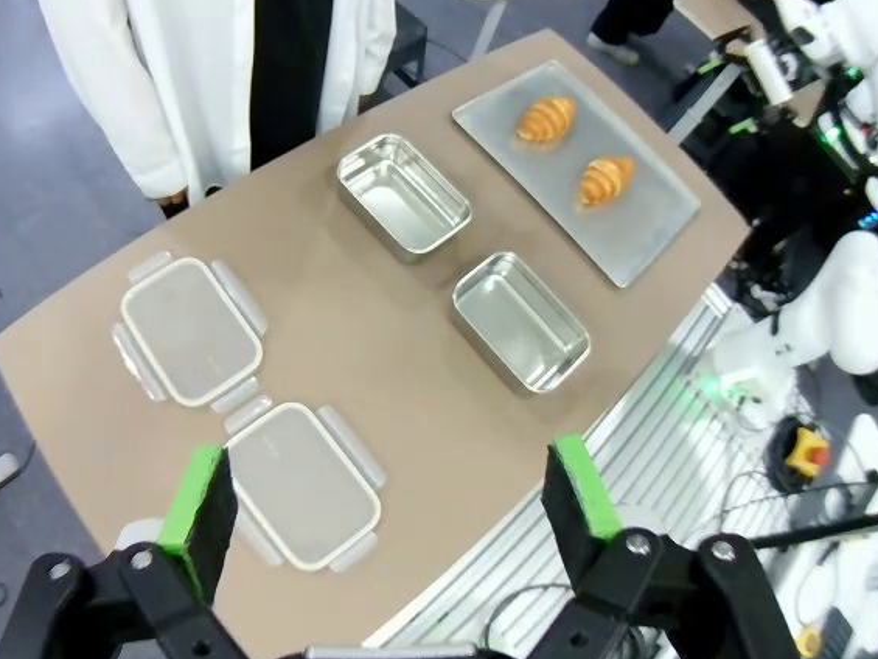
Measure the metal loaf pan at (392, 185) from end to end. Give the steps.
Actual size ≈ 18.6 cm
Edges: (356, 149), (444, 241)
Size in the image = sqrt((444 - 356)^2 + (241 - 149)^2) = 127 px
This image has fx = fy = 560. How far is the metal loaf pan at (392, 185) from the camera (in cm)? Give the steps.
Depth = focal length * actual size / size in the image = 560 * 18.6 / 127 = 82.0 cm
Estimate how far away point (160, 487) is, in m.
0.61
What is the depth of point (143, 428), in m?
0.64
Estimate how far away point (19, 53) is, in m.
1.88
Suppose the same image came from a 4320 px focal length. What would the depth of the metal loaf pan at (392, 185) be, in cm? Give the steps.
Depth = focal length * actual size / size in the image = 4320 * 18.6 / 127 = 632.7 cm
